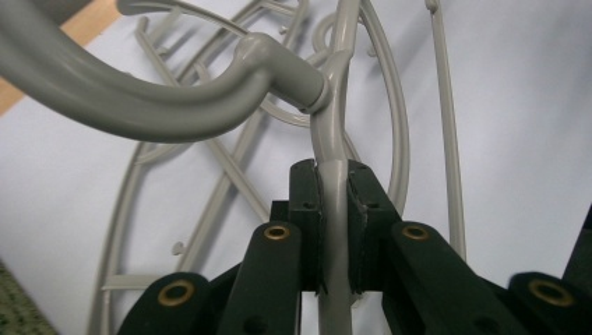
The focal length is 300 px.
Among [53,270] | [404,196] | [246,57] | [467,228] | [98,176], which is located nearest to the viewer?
[246,57]

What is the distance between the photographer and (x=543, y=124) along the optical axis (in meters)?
0.248

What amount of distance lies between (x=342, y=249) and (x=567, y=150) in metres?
0.252

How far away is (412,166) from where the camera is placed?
246mm

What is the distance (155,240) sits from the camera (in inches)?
9.59

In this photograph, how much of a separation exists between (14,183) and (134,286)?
174 mm

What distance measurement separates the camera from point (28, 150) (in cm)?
29.5

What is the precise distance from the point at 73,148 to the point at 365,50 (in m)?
0.300

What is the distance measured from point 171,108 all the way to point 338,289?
6.4cm

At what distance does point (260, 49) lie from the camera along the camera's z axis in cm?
7.6

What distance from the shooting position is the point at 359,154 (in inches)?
10.11

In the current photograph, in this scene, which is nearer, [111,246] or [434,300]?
[434,300]

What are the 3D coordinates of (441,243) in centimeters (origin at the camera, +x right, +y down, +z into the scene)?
(3.3, 1.7, 6.8)

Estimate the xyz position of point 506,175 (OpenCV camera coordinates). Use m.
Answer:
(0.163, 0.006, 0.234)

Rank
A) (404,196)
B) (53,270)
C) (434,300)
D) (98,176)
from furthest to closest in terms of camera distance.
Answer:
1. (98,176)
2. (53,270)
3. (404,196)
4. (434,300)

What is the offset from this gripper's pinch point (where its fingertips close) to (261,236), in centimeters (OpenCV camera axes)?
(-1.8, 0.9, -4.3)

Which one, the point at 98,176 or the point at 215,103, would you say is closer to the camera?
the point at 215,103

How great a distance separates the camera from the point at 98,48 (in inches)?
13.56

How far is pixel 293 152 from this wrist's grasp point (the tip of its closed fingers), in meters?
0.152

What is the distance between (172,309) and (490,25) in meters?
0.363

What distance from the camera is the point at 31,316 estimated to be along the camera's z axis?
0.714 ft

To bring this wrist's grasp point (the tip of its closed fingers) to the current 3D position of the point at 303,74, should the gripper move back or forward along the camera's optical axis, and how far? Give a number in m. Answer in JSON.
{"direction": "back", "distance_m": 0.025}

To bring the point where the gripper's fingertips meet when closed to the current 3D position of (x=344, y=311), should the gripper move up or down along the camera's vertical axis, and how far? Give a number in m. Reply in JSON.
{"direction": "down", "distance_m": 0.033}

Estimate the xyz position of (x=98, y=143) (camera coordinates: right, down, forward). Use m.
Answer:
(-0.190, -0.023, 0.289)

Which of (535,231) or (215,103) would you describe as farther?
(535,231)

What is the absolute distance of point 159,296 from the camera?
0.183 feet

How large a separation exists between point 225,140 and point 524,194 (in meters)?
0.245
